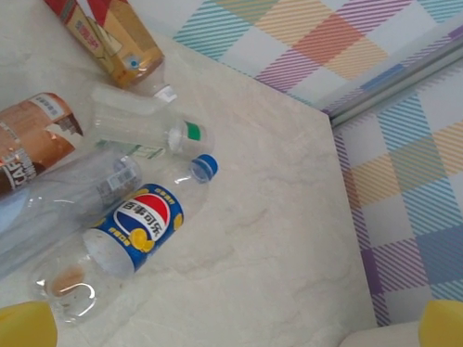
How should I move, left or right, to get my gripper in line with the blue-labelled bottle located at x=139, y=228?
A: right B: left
B
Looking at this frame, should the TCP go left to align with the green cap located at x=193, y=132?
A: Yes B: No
A
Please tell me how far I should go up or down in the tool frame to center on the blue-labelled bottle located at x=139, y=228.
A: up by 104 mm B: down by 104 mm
B
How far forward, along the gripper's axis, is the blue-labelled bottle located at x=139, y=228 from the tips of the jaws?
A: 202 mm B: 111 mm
A
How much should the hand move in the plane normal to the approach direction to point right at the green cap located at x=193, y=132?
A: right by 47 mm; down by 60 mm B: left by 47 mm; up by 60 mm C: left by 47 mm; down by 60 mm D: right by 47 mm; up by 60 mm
C
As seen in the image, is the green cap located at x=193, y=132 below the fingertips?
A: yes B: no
B
